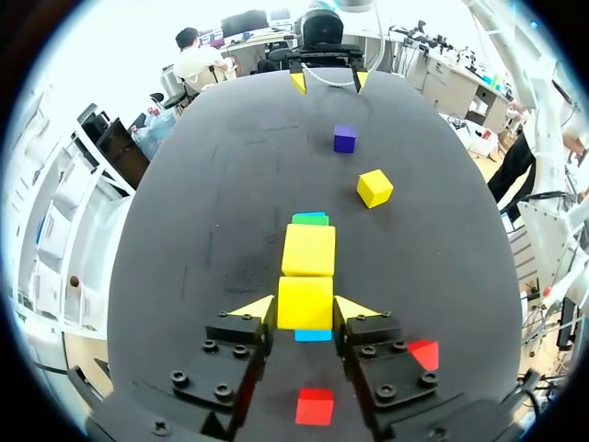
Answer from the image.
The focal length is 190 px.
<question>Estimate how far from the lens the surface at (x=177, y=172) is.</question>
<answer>286 millimetres</answer>
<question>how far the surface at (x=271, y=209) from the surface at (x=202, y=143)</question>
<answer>228 millimetres</answer>
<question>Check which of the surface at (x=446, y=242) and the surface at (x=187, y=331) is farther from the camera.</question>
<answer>the surface at (x=446, y=242)</answer>
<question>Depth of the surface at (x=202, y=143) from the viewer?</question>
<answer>317 millimetres</answer>
